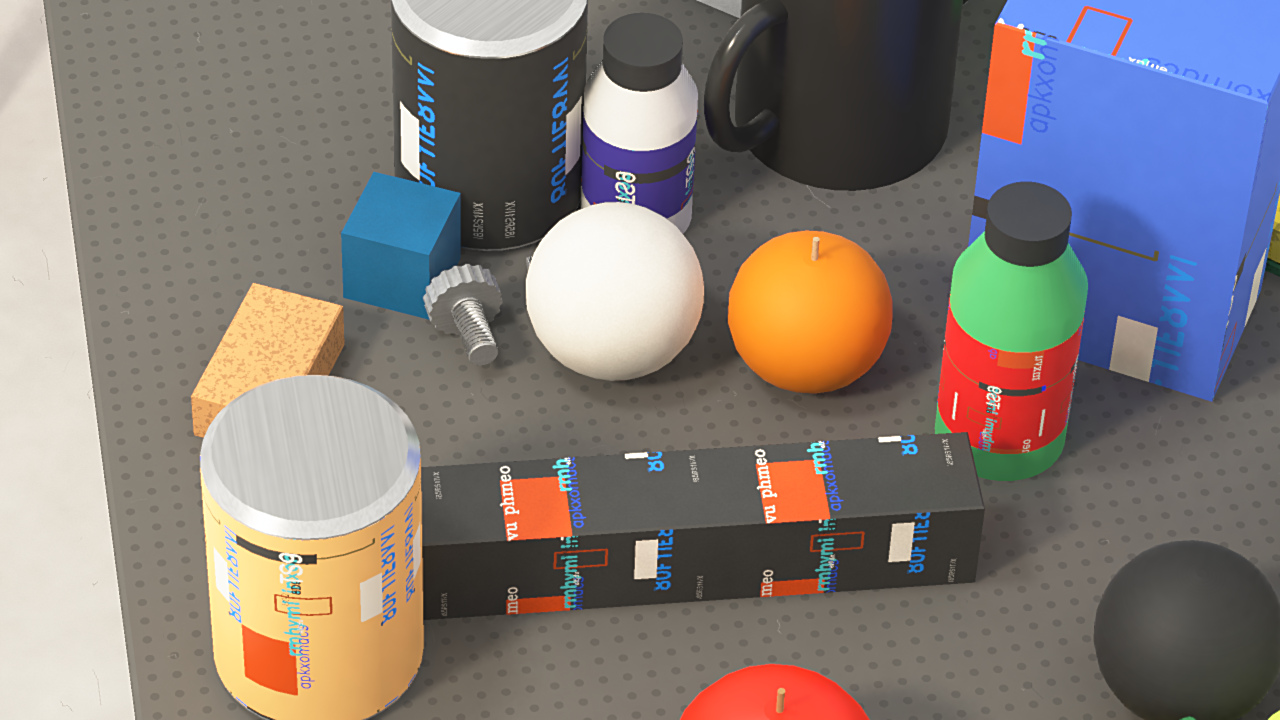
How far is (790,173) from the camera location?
1.663 meters

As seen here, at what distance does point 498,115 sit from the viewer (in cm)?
157.6

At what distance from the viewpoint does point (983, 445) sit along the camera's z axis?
60.91 inches

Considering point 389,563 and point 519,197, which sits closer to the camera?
point 389,563

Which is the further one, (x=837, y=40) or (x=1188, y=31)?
(x=837, y=40)

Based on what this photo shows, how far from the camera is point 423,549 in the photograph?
147.6 cm

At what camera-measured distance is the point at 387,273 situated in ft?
5.237

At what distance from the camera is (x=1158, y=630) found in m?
1.437

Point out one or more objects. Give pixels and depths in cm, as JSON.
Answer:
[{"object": "bottle", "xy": [1014, 334], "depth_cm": 150.2}, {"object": "box", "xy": [699, 525], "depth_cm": 148.4}]

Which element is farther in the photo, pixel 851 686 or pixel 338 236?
pixel 338 236

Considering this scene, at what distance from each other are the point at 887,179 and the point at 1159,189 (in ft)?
0.541

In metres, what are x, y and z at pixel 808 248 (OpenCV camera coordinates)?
(0.062, -0.041, 1.559)

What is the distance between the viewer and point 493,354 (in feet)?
5.174

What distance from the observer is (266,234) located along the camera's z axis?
163.6 centimetres

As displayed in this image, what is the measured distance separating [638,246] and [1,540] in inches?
42.59

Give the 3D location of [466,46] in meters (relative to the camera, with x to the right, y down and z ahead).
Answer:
(-0.064, -0.116, 1.554)

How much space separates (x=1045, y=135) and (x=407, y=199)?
24.8 cm

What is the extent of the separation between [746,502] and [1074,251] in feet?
0.554
